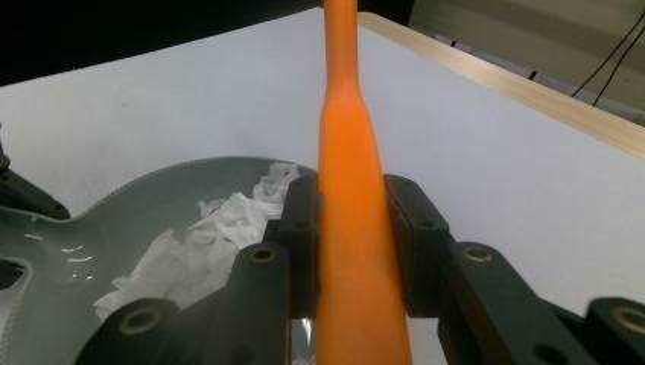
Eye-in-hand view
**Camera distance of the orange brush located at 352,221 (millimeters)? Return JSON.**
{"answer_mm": 95}

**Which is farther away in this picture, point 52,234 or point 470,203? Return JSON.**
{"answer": "point 470,203"}

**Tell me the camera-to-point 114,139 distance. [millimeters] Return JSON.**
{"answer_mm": 274}

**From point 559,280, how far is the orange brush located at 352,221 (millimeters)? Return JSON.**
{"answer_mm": 171}

